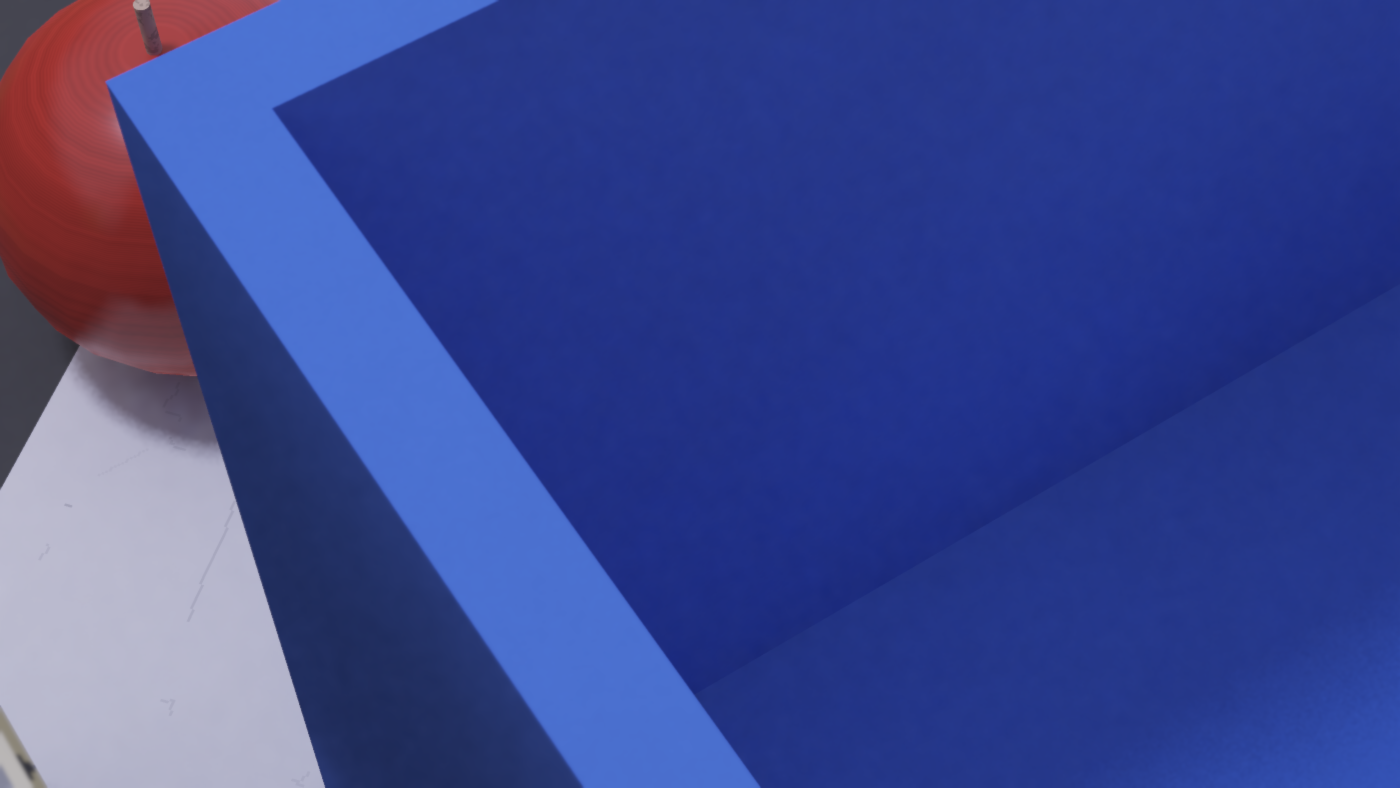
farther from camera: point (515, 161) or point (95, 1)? point (95, 1)
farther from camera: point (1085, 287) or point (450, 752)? point (1085, 287)
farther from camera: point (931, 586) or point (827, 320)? point (931, 586)
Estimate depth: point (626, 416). ~32.3 cm
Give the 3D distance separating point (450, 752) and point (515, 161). ~6.2 cm
